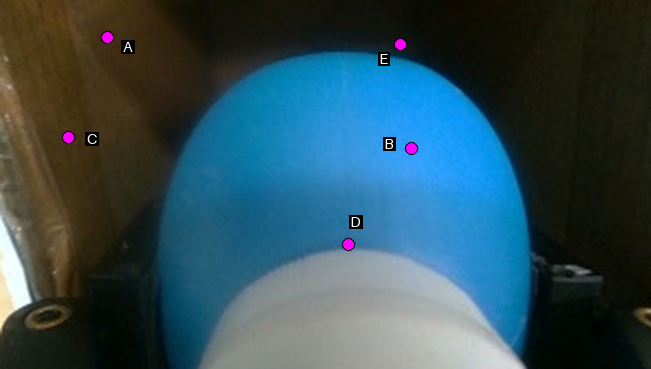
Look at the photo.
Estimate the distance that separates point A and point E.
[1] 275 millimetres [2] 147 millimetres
2
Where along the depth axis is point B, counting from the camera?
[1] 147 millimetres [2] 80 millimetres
2
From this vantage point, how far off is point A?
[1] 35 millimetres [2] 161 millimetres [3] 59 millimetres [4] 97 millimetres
4
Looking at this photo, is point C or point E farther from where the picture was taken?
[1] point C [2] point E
2
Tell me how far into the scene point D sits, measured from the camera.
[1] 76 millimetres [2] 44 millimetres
1
